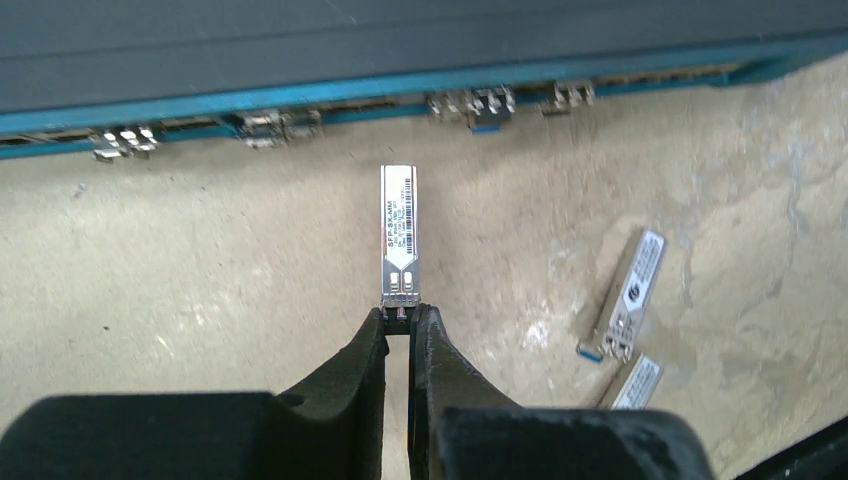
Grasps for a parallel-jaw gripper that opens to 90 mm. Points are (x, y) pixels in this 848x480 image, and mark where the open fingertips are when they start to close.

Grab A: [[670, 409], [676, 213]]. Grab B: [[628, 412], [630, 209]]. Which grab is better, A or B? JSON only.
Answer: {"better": "B", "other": "slips"}

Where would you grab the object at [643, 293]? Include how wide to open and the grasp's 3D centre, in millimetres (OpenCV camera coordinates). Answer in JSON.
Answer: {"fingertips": [[572, 313], [665, 311]], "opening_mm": 43, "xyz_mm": [82, 30, 187]}

